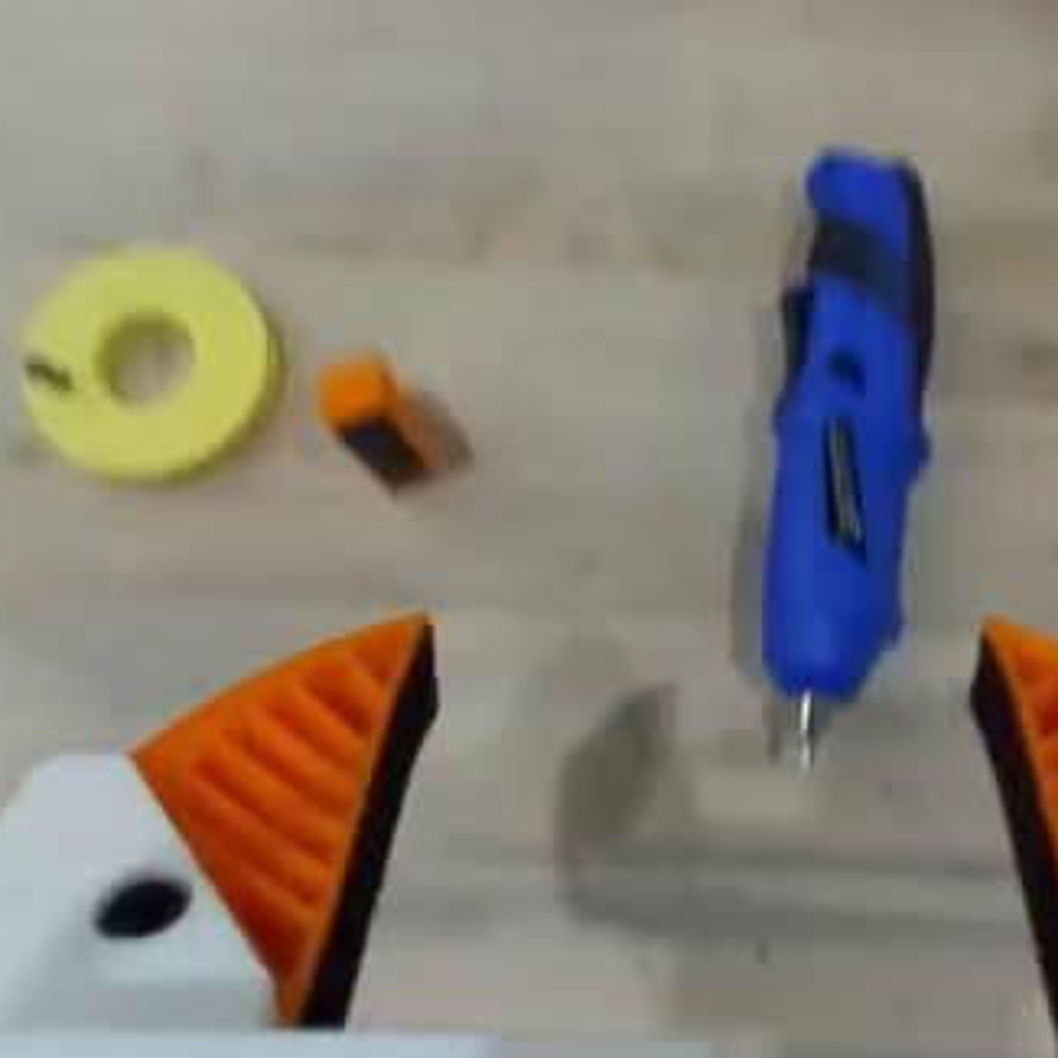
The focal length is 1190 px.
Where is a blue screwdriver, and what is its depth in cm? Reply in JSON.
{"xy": [857, 307], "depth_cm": 41.5}
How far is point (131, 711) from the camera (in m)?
0.426
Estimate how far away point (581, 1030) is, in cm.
40.6
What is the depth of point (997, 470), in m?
0.441
